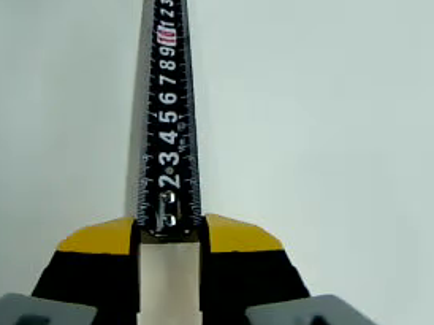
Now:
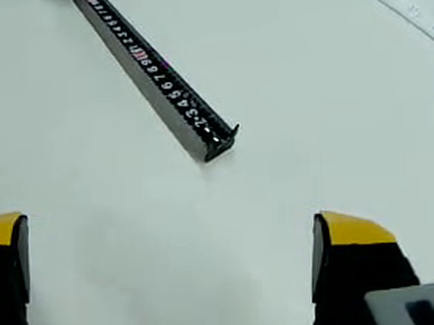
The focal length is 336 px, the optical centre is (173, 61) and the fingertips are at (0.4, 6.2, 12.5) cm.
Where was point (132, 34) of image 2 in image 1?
[179, 6]
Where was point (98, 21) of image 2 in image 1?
out of view
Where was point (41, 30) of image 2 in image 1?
out of view
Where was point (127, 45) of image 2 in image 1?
[161, 17]
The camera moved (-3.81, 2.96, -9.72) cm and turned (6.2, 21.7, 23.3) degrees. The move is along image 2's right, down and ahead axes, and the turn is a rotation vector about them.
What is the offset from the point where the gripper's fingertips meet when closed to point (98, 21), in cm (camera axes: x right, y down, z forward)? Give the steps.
Same point in image 1: out of view, so can't triangulate
Depth ~ 29.6 cm
Right of the camera ~ -6.8 cm
Down from the camera ~ -3.6 cm
Offset = (right, down, depth) - fingertips = (-6.8, -3.6, 29.6) - (0.4, 6.2, 12.5) = (-7.2, -9.8, 17.1) cm
Between the fingers? no
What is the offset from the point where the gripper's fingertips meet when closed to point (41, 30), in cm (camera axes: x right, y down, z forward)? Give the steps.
Same point in image 1: out of view, so can't triangulate
Depth ~ 29.9 cm
Right of the camera ~ -12.5 cm
Down from the camera ~ -2.8 cm
Offset = (right, down, depth) - fingertips = (-12.5, -2.8, 29.9) - (0.4, 6.2, 12.5) = (-12.9, -9.0, 17.4) cm
Between the fingers? no
